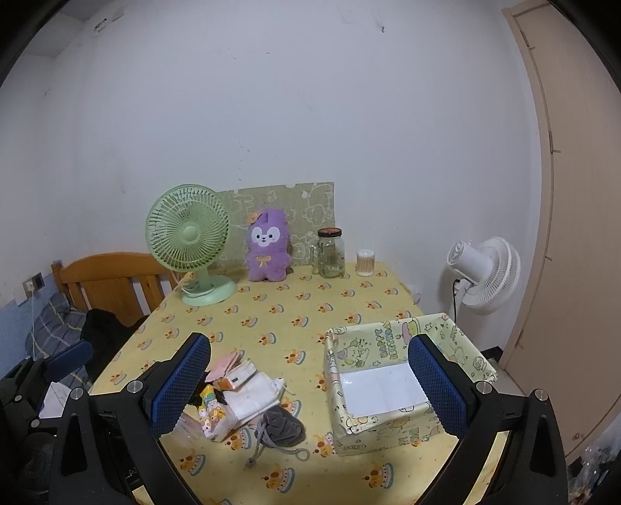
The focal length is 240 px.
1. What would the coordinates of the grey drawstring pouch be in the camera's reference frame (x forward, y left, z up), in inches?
9.1, 1.2, -7.2
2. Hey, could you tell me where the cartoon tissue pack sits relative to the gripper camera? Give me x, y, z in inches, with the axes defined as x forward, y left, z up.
9.7, 4.8, -7.5
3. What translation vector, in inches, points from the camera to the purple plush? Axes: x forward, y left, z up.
27.7, 4.6, 2.4
